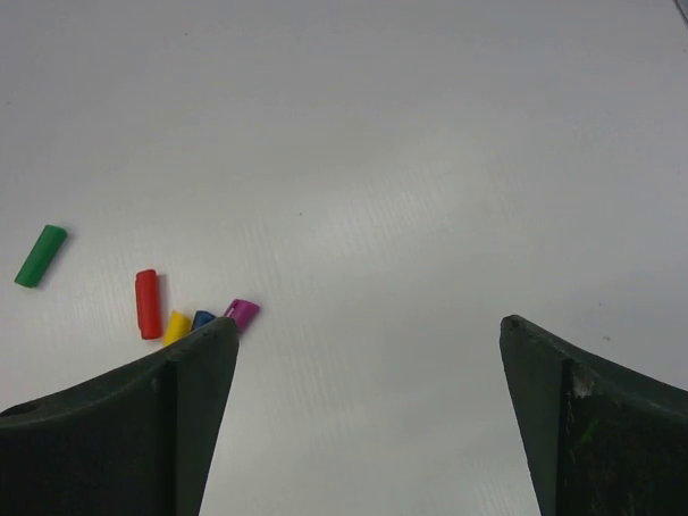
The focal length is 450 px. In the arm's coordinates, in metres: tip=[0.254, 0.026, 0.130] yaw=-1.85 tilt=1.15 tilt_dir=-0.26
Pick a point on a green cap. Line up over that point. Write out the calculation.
Green cap: pixel (49, 243)
Spot straight below the gripper: (380, 355)
Offset right in the image ≈ -0.207 m
Offset up in the image ≈ 0.071 m
Image right, in the arm's axes = (cos(yaw), sin(yaw)) = (cos(-1.85), sin(-1.85)) = (-0.276, -0.961)
Image up, in the arm's axes = (-sin(yaw), cos(yaw)) = (0.961, -0.276)
Move = offset right × image right + offset up × image up = -0.207 × (-0.276, -0.961) + 0.071 × (0.961, -0.276) = (0.125, 0.179) m
New position = tip + move = (0.254, 0.026) + (0.125, 0.179) = (0.379, 0.205) m
Length of the move = √(0.125² + 0.179²) = 0.218 m
Lined up before the move (within 0.02 m)? 0.218 ≥ 0.02, so no
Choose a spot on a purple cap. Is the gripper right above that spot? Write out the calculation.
Purple cap: pixel (243, 311)
Spot straight below the gripper: (380, 355)
Offset right in the image ≈ -0.081 m
Offset up in the image ≈ 0.026 m
Image right, in the arm's axes = (cos(yaw), sin(yaw)) = (cos(-1.85), sin(-1.85)) = (-0.276, -0.961)
Image up, in the arm's axes = (-sin(yaw), cos(yaw)) = (0.961, -0.276)
Move = offset right × image right + offset up × image up = -0.081 × (-0.276, -0.961) + 0.026 × (0.961, -0.276) = (0.047, 0.071) m
New position = tip + move = (0.254, 0.026) + (0.047, 0.071) = (0.301, 0.097) m
Length of the move = √(0.047² + 0.071²) = 0.085 m
Lined up (within 0.02 m)? 0.085 ≥ 0.02, so no
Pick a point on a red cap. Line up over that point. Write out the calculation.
Red cap: pixel (148, 284)
Spot straight below the gripper: (380, 355)
Offset right in the image ≈ -0.140 m
Offset up in the image ≈ 0.043 m
Image right, in the arm's axes = (cos(yaw), sin(yaw)) = (cos(-1.85), sin(-1.85)) = (-0.276, -0.961)
Image up, in the arm's axes = (-sin(yaw), cos(yaw)) = (0.961, -0.276)
Move = offset right × image right + offset up × image up = -0.140 × (-0.276, -0.961) + 0.043 × (0.961, -0.276) = (0.080, 0.123) m
New position = tip + move = (0.254, 0.026) + (0.080, 0.123) = (0.334, 0.149) m
Length of the move = √(0.080² + 0.123²) = 0.147 m
Lined up before the move (within 0.02 m)? 0.147 ≥ 0.02, so no
